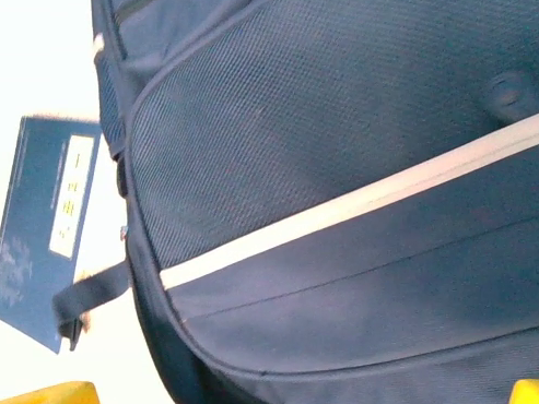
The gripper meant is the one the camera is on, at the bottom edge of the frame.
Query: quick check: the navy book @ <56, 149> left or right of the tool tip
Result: Left
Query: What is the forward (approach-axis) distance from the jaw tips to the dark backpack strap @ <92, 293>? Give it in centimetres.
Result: 19.2 centimetres
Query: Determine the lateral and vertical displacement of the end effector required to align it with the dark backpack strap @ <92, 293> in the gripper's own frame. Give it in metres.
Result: Left 0.151 metres, down 0.099 metres
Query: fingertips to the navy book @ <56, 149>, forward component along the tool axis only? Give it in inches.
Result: 11.7 inches
